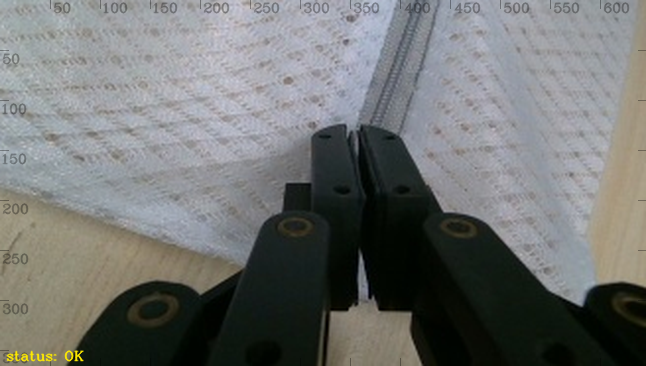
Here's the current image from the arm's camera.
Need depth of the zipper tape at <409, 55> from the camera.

4.6 inches

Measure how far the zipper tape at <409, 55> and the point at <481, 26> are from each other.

1.1 inches

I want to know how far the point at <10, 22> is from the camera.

3.6 inches

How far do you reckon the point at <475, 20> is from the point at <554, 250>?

2.8 inches

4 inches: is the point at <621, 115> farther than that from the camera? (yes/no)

Yes

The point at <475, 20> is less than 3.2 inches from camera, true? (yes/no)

No

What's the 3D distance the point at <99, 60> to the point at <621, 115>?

6.2 inches

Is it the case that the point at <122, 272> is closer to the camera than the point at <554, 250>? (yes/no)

Yes

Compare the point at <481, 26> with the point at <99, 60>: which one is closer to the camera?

The point at <99, 60>

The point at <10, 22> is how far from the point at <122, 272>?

2.4 inches

